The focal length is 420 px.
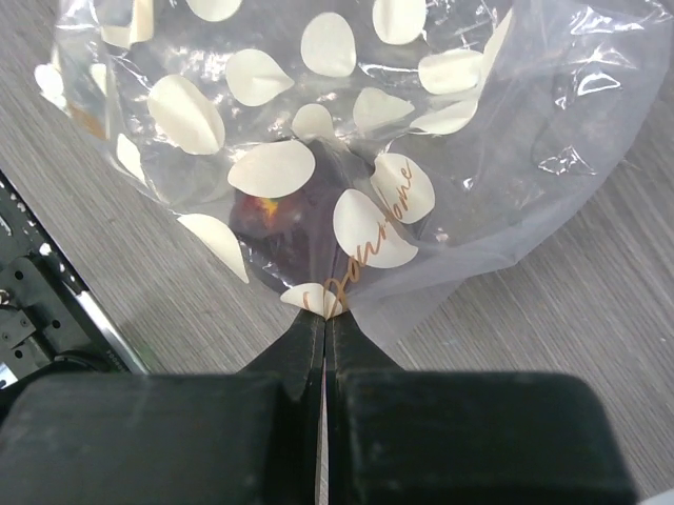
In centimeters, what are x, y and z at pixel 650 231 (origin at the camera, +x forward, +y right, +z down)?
(21.6, 16.9, -1.3)

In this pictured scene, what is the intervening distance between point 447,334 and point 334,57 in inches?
6.40

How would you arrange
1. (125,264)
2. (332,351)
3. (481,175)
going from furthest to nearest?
(125,264) > (481,175) > (332,351)

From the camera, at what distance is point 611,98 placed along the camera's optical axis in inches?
7.24

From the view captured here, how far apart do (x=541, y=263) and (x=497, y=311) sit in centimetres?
3.6

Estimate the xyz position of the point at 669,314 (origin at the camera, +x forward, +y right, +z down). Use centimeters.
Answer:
(22.2, 18.4, 3.1)

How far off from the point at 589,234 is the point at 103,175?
0.287 m

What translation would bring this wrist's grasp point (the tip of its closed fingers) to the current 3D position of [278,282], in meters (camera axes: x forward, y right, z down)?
(-0.020, -0.014, -0.010)

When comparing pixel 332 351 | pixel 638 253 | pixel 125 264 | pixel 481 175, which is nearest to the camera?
pixel 332 351

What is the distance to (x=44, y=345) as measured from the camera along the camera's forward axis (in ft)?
0.921

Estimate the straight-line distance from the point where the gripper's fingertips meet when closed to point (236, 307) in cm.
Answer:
12.6

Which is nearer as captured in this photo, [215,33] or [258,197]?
[258,197]

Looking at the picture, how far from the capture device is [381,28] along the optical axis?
16.1 centimetres

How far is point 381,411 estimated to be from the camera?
3.3 cm

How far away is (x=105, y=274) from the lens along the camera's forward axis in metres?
0.271

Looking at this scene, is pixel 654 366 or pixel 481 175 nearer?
pixel 481 175

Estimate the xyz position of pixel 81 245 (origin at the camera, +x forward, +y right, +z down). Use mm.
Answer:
(270, -164, -8)

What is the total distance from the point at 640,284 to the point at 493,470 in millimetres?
247

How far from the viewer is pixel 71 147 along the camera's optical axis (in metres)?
0.258

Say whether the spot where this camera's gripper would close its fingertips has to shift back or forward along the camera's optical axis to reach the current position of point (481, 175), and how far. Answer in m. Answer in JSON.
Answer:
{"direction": "forward", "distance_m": 0.029}

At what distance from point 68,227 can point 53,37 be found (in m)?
0.116

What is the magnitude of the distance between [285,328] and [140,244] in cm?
10.7

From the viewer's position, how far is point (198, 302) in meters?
0.264

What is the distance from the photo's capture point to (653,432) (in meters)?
0.235

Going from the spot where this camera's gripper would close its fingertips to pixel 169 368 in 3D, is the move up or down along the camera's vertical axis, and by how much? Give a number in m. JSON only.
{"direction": "down", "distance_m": 0.057}

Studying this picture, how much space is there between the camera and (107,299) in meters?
0.274
